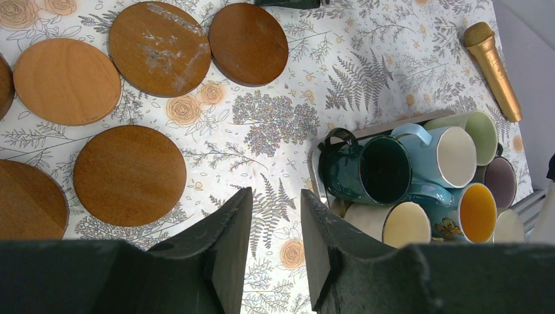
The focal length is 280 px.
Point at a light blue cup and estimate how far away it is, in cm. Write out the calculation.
Pixel: (440, 147)
Edge pixels: (431, 182), (434, 129)
Size in the image = √((434 - 431)² + (182 - 129)²) = 53 px
Actual size ≈ 7.1 cm
Distance = focal length × actual size / size in the image = 280 × 7.1 / 53 = 37.5 cm
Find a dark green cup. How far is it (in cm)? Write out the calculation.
Pixel: (382, 166)
Edge pixels: (320, 160), (411, 175)
Size in the image = √((411 - 320)² + (175 - 160)²) = 92 px
Actual size ≈ 12.3 cm
Distance = focal length × actual size / size in the image = 280 × 12.3 / 92 = 37.4 cm
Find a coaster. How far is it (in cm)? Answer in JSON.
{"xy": [158, 47], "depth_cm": 31.8}
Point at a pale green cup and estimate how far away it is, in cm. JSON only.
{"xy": [474, 121], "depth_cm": 46.3}
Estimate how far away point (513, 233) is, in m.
0.43
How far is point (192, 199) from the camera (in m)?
0.34
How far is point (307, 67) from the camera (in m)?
0.41
